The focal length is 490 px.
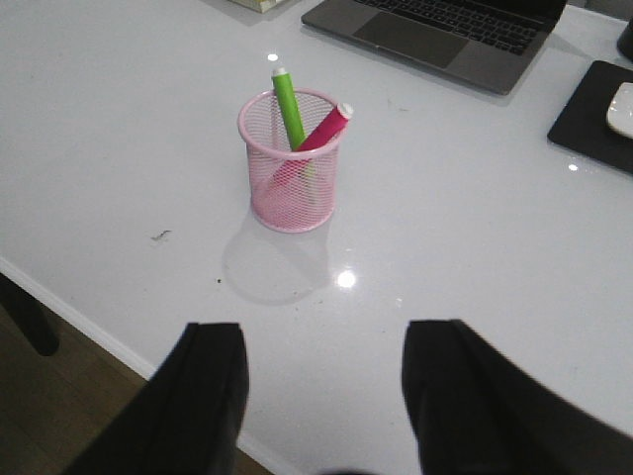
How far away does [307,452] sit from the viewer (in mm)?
329

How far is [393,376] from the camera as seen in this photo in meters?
0.365

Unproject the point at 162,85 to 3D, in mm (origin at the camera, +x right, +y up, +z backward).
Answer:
(-182, 169, -589)

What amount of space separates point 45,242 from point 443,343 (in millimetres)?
424

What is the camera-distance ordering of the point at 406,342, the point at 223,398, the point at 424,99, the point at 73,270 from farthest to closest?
the point at 424,99 → the point at 73,270 → the point at 406,342 → the point at 223,398

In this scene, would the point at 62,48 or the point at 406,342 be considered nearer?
the point at 406,342

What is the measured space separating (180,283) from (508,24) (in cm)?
57.8

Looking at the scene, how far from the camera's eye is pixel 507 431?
7.8 cm

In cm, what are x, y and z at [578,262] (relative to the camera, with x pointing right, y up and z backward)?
(23.5, -3.3, -43.7)

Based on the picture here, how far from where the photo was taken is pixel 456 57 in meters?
0.629

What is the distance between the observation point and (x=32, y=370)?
118.2cm

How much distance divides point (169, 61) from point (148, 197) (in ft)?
0.774

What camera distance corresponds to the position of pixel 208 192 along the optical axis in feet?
1.570

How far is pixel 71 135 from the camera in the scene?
52.6 centimetres

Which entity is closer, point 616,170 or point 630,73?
point 616,170

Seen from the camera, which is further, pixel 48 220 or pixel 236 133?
pixel 236 133

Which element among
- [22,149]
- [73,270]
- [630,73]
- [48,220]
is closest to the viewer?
[73,270]

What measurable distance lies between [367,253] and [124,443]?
14.52 inches

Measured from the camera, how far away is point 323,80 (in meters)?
0.607

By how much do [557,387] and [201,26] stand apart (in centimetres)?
60.9

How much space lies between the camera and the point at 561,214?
47.4cm

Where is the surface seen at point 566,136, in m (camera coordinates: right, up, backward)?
(0.280, 0.100, -0.545)

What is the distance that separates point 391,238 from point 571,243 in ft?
0.542
